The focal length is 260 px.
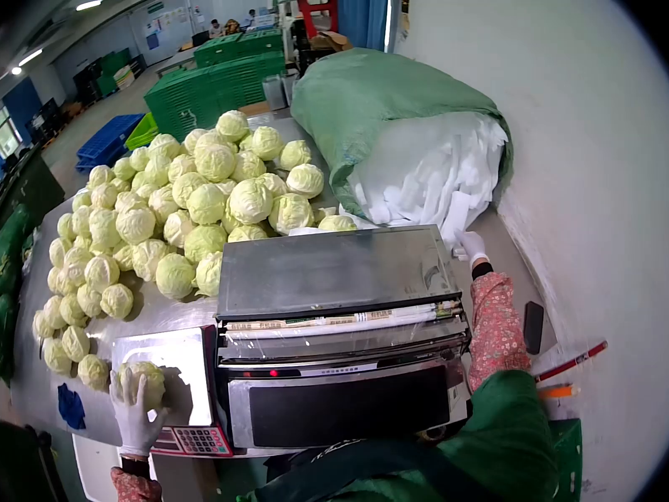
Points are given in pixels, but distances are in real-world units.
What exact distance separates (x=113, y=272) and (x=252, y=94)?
1706mm

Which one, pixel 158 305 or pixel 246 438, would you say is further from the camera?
pixel 158 305

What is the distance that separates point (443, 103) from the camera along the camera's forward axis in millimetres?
499

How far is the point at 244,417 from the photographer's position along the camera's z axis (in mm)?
401

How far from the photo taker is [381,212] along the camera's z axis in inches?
26.47

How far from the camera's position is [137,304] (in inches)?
24.04

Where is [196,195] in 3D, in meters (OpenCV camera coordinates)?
(-0.355, -0.148, 0.586)

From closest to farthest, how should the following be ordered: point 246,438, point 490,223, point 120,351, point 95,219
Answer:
point 246,438, point 120,351, point 95,219, point 490,223

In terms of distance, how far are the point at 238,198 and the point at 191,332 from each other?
33.7 cm

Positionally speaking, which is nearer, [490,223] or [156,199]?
[156,199]

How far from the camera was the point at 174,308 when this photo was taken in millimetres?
615

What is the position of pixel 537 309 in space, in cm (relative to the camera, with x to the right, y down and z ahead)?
(63.2, 17.0, 59.1)

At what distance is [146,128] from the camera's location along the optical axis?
1836mm

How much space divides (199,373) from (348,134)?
24.92 inches

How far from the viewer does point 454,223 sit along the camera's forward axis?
2.164 feet

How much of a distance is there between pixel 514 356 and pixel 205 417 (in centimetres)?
56.6

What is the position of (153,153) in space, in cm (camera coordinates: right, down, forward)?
(-64.9, -36.6, 70.6)

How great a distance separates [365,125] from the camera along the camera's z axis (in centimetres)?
52.3

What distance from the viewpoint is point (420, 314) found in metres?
0.451

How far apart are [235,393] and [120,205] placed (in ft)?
2.141

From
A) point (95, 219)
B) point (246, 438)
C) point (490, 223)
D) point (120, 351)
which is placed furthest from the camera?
point (490, 223)

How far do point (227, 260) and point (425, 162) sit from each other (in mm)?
539
